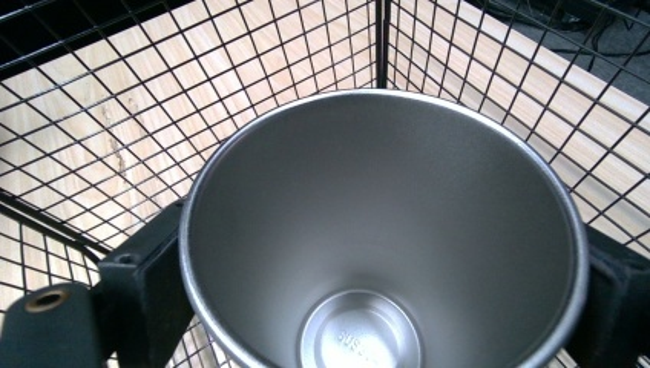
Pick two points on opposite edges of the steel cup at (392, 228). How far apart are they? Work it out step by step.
Real size ≈ 8.1 cm
Edges: (180, 228), (583, 228)
Size in pixels = 583 − 180 = 403 px
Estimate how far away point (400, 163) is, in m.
0.098
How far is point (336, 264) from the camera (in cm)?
11.9
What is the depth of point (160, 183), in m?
0.243
